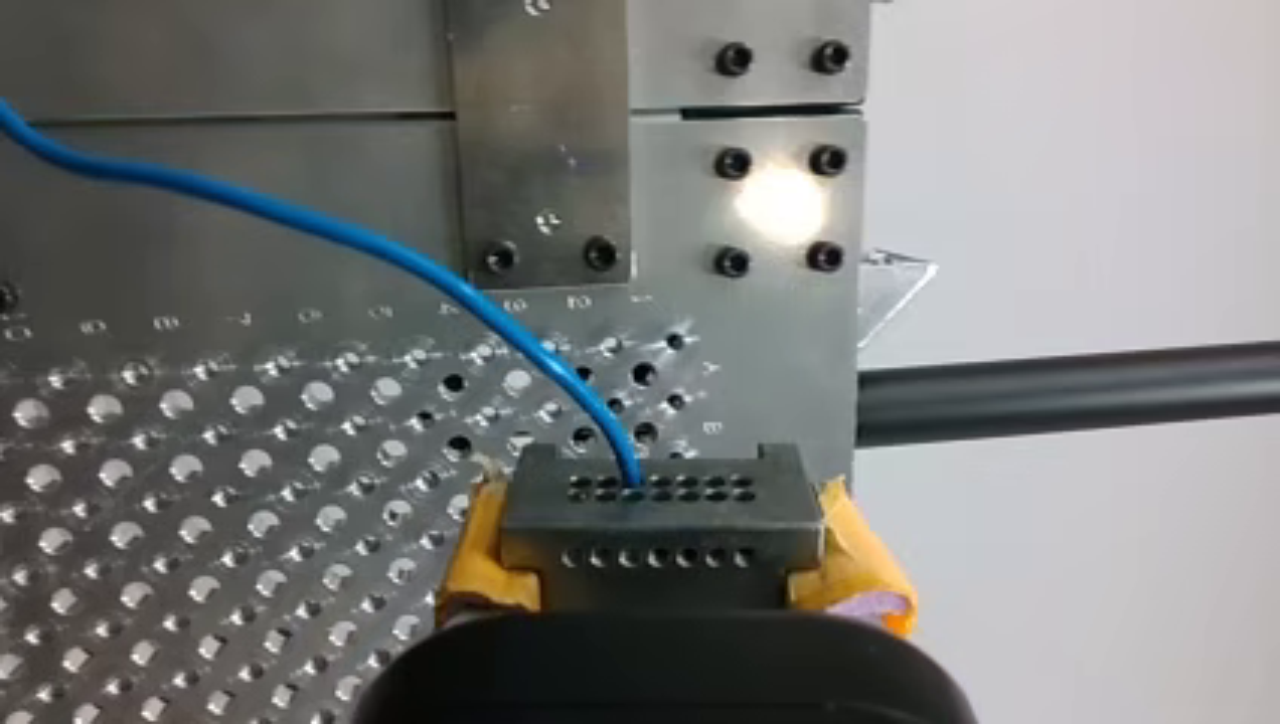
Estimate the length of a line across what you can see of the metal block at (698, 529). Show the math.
Physical size ≈ 4.1 cm
Opposite edges: (502, 529), (819, 529)
Apparent size = 819 - 502 = 317 px
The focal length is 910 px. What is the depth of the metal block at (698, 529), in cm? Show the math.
Distance = focal length * physical size / apparent size = 910 * 4.1 / 317 = 11.8 cm
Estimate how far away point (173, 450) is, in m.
0.274
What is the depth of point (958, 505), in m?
0.571
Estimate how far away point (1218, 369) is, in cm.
35.7
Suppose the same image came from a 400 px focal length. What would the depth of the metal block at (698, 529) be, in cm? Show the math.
Distance = focal length * physical size / apparent size = 400 * 4.1 / 317 = 5.2 cm
